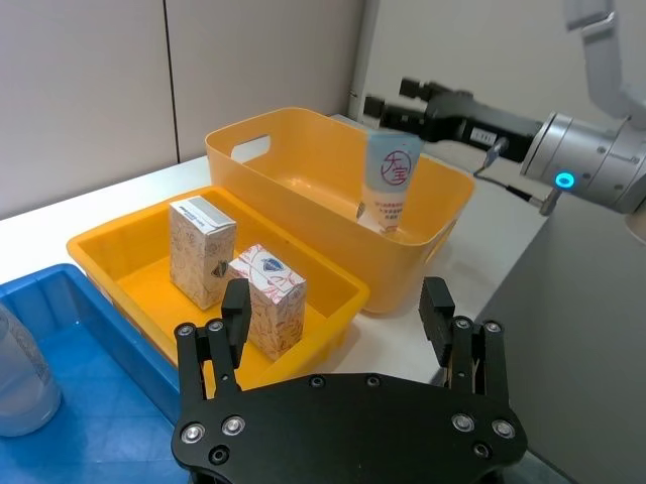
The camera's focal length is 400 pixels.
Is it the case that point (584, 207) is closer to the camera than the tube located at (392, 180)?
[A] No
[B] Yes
[A] No
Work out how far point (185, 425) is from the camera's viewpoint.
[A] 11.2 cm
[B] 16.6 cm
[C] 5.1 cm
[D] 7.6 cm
[A] 11.2 cm
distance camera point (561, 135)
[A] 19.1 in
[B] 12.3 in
[B] 12.3 in
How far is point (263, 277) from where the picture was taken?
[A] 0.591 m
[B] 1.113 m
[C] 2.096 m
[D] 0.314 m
[D] 0.314 m
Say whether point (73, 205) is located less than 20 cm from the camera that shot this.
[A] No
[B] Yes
[A] No
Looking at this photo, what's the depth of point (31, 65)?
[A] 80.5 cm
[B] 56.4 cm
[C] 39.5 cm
[C] 39.5 cm
